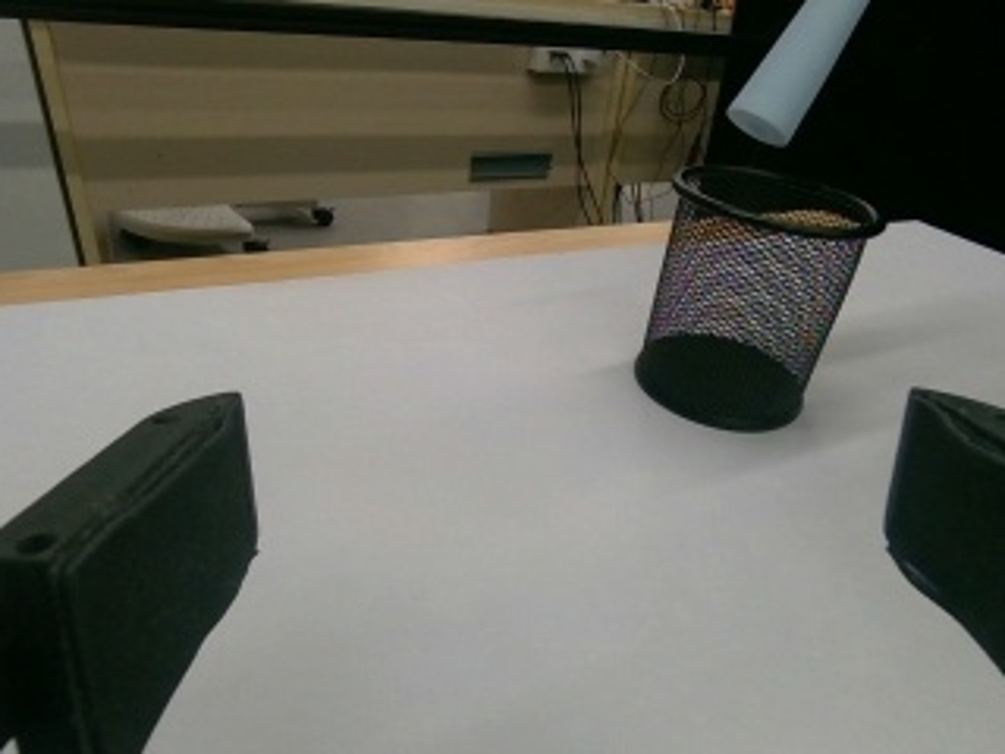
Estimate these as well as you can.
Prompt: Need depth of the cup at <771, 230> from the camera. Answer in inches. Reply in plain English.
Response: The cup at <771, 230> is at a depth of 10.4in.

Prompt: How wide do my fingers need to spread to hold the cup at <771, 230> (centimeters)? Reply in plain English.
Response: The cup at <771, 230> is approximately 7.4cm in width.

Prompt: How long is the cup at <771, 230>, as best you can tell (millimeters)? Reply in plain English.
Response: The estimated length of the cup at <771, 230> is 121mm.

